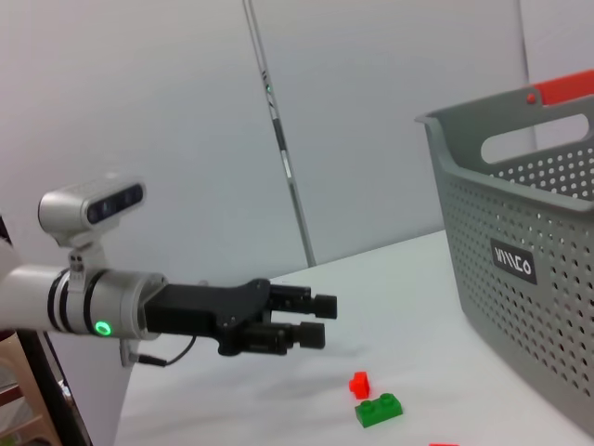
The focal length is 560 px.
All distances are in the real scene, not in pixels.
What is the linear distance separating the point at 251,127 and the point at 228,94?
5.2 cm

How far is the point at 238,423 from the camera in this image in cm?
46.5

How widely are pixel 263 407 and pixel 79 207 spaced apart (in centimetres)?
22.4

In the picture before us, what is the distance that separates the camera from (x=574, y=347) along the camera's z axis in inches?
13.23

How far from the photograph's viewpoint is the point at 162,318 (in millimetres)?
426

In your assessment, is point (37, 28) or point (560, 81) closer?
point (560, 81)

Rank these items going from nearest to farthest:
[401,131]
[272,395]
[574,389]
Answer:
[574,389], [272,395], [401,131]

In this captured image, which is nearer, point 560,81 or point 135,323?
point 135,323

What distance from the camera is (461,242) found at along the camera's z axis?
0.473 metres

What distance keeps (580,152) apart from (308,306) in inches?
12.27

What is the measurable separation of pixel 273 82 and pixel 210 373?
0.385m

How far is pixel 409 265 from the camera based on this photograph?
71.1 cm

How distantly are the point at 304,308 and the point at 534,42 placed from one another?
53.1cm

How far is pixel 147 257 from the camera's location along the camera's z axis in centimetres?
78.7

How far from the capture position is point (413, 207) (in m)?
0.812

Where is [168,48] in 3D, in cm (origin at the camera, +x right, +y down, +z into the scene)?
(-17.0, -22.2, 71.5)

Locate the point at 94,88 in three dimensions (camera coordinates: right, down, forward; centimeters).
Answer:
(-26.5, -17.2, 71.9)

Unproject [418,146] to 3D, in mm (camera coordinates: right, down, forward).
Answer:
(161, -110, 791)

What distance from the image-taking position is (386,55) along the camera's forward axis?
2.466 feet

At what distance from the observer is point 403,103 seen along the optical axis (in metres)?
0.772

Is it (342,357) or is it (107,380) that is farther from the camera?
(107,380)

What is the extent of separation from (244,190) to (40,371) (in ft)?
2.386

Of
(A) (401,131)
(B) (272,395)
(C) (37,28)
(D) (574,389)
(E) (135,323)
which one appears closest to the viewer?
(D) (574,389)
